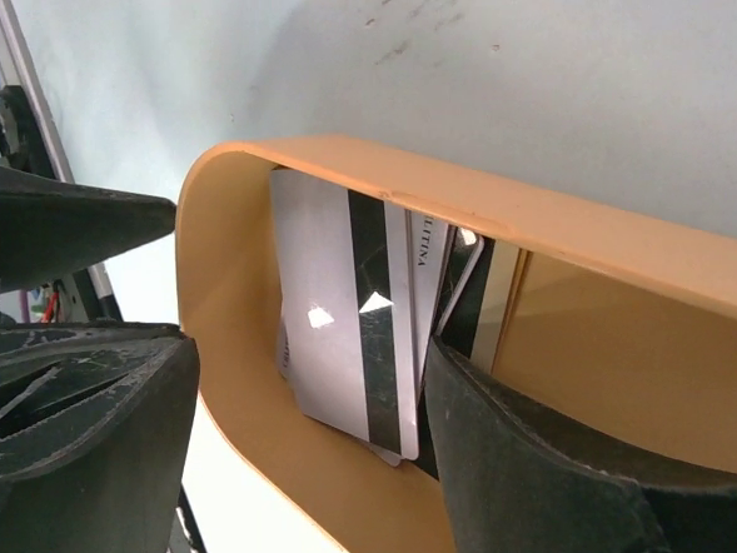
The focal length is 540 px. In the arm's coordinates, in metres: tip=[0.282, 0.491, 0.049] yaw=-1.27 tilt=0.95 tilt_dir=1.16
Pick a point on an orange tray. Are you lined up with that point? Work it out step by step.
Orange tray: pixel (557, 234)
Spot straight below the gripper: (355, 333)
Offset right in the picture ≈ 0.064 m
Offset up in the picture ≈ 0.044 m
Picture right, in the arm's axes = (cos(yaw), sin(yaw)) = (cos(-1.27), sin(-1.27)) = (0.296, -0.955)
Picture up, in the arm's axes = (-sin(yaw), cos(yaw)) = (0.955, 0.296)
Move = offset right · picture right + offset up · picture up = 0.064 · (0.296, -0.955) + 0.044 · (0.955, 0.296) = (0.061, -0.048) m
New position = tip + move = (0.282, 0.491) + (0.061, -0.048) = (0.343, 0.443) m
Distance to move = √(0.061² + (-0.048)²) = 0.078 m
Lined up (within 0.02 m)? 0.078 ≥ 0.02, so no
